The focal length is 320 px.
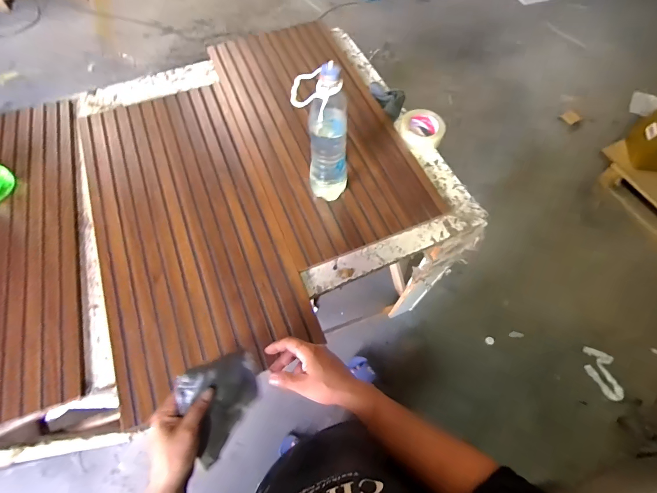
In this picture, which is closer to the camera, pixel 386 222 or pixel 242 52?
pixel 386 222

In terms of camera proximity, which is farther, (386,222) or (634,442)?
(634,442)

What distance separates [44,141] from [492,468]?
41.99 inches

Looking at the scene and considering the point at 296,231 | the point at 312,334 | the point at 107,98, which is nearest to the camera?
the point at 312,334

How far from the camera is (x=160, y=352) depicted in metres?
0.598

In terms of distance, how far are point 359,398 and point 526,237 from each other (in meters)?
1.687

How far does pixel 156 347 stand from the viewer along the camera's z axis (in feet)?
1.977

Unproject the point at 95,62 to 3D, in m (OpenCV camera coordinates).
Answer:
(-1.503, -1.182, 2.056)

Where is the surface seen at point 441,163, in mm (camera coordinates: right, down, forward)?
(281, -205, 796)

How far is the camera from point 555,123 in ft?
6.296

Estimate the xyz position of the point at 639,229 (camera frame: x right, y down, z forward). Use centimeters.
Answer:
(162.1, -9.0, 167.1)

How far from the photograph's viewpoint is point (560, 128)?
6.354ft

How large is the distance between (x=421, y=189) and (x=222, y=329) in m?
0.524

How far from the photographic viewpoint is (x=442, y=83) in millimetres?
2030

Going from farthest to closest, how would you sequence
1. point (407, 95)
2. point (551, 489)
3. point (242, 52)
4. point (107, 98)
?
point (407, 95) > point (551, 489) > point (242, 52) > point (107, 98)

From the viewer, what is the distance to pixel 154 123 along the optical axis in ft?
2.713

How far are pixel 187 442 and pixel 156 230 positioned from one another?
0.451m

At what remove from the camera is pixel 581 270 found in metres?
1.696

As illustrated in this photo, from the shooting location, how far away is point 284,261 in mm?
672

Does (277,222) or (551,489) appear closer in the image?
(277,222)

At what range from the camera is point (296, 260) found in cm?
67.5

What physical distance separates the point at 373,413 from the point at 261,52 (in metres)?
0.994

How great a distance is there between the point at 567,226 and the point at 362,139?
1.519m
